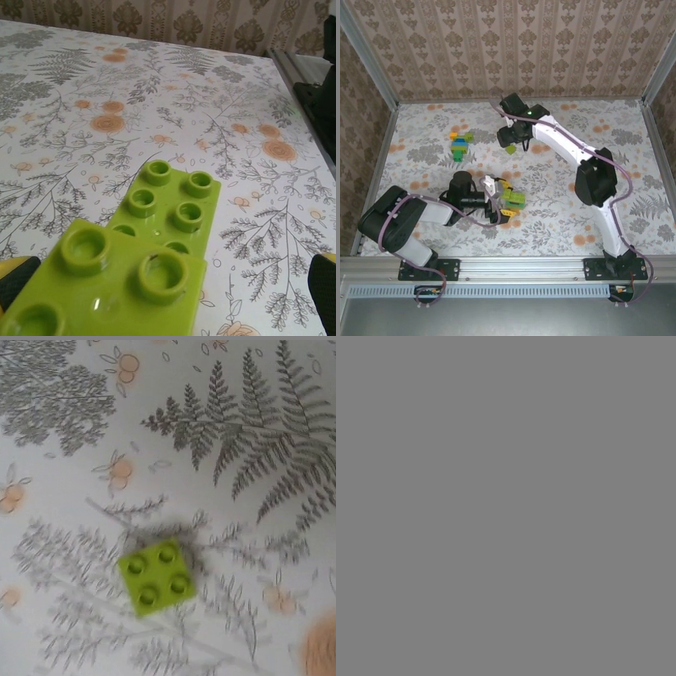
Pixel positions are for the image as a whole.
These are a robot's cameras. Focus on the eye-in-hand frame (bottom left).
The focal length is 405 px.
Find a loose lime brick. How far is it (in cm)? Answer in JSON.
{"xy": [157, 576], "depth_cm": 20.0}
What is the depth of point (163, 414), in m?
0.222
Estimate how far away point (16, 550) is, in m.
0.224
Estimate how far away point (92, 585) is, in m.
0.220
